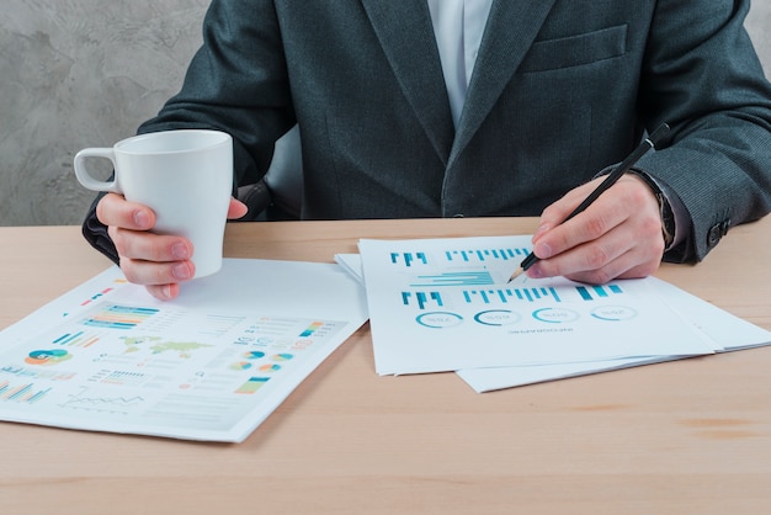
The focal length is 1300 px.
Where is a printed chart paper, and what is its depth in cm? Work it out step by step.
Pixel: (503, 313)
Edges: (367, 293), (710, 340)
Size in the image = √((710 - 367)² + (340 - 293)²) = 346 px
Physical size ≈ 23.2 cm
Distance = focal length × physical size / size in the image = 1300 × 23.2 / 346 = 87.2 cm
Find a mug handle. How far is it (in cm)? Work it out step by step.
Pixel: (88, 175)
Edges: (85, 148), (105, 190)
Size in the image = √((105 - 85)² + (190 - 148)²) = 47 px
Physical size ≈ 3.3 cm
Distance = focal length × physical size / size in the image = 1300 × 3.3 / 47 = 91.3 cm
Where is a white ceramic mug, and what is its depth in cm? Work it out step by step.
Pixel: (174, 185)
Edges: (86, 148), (226, 219)
Size in the image = √((226 - 86)² + (219 - 148)²) = 157 px
Physical size ≈ 10.8 cm
Distance = focal length × physical size / size in the image = 1300 × 10.8 / 157 = 89.4 cm
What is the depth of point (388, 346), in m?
0.829
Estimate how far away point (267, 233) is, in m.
1.067
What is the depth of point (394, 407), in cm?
76.2
